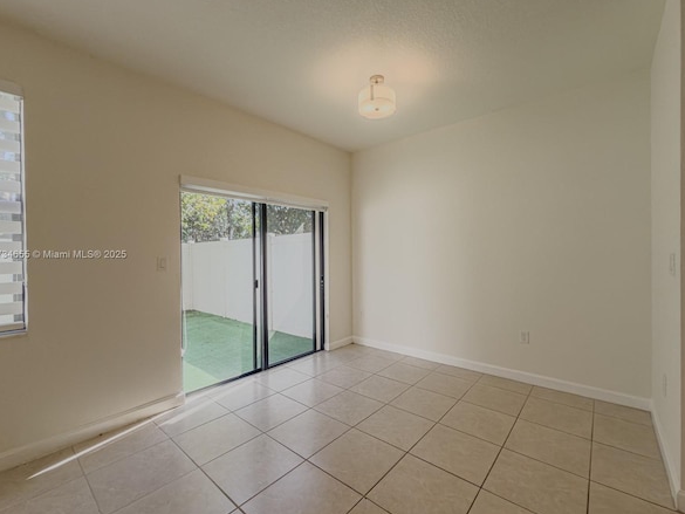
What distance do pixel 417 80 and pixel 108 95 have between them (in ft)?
7.79

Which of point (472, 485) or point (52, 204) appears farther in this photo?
point (52, 204)

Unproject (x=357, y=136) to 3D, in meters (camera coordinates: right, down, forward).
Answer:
(0.19, -1.48, 3.77)

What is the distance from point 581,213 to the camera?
8.66ft

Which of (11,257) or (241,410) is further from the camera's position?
(241,410)

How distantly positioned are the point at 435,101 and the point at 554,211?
4.94 ft

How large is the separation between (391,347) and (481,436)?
191cm

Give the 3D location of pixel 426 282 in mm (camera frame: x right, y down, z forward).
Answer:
(1010, 305, 3657)

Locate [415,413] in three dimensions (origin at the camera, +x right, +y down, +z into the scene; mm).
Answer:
(585, 1255, 2464)

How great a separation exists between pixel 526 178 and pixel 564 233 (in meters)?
0.63

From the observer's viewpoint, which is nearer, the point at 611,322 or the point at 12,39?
the point at 12,39

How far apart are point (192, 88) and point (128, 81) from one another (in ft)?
1.52

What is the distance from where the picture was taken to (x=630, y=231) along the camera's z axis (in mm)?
2428

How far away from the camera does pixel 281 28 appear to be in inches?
77.2

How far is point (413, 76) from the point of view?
2.48m

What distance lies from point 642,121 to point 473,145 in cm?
132

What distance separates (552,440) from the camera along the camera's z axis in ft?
6.78

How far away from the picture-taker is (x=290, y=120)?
3313mm

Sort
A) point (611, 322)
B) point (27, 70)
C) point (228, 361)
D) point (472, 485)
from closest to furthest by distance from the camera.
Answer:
point (472, 485)
point (27, 70)
point (611, 322)
point (228, 361)

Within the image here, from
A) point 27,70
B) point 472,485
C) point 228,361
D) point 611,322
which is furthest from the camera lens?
point 228,361

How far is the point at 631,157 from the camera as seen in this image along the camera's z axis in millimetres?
2407

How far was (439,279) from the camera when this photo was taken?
3540mm

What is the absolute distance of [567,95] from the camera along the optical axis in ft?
8.84
